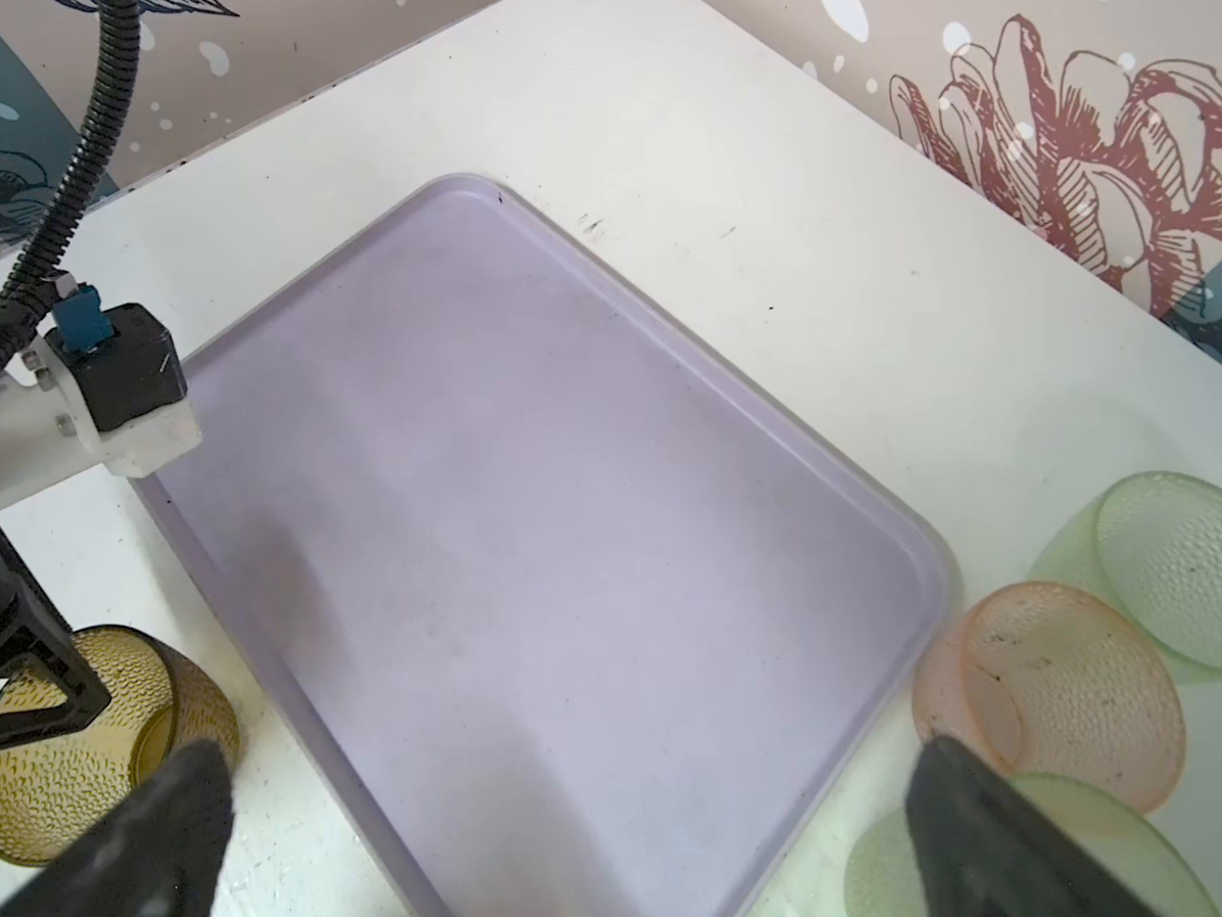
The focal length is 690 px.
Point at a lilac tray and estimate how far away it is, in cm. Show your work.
Location: (578, 610)
Endpoints: (193, 355), (792, 835)
Size in the image = √((792 − 193)² + (835 − 355)²) = 768 px
Real size ≈ 38.9 cm
Depth = focal length × real size ÷ size in the image = 690 × 38.9 ÷ 768 = 34.9 cm
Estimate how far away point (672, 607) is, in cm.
33.4
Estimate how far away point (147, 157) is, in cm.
55.4
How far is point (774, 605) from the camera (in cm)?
33.3
